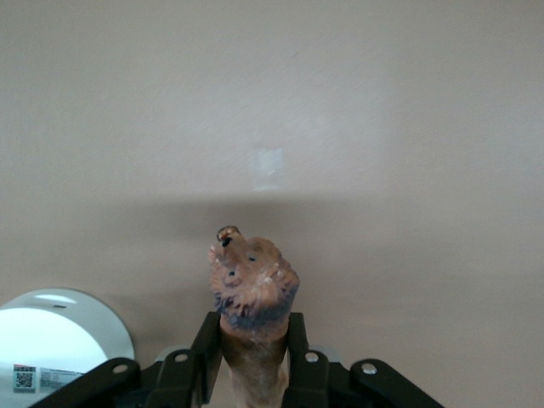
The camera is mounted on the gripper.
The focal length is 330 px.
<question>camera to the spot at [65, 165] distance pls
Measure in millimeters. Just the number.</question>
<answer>240</answer>
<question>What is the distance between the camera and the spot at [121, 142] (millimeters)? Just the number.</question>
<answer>240</answer>
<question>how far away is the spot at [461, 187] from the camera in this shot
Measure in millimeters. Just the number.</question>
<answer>255</answer>
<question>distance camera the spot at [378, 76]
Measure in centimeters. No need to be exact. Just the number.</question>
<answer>24</answer>
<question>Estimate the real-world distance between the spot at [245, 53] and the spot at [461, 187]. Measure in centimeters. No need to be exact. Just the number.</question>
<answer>19</answer>
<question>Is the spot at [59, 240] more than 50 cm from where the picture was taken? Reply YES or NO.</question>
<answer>NO</answer>
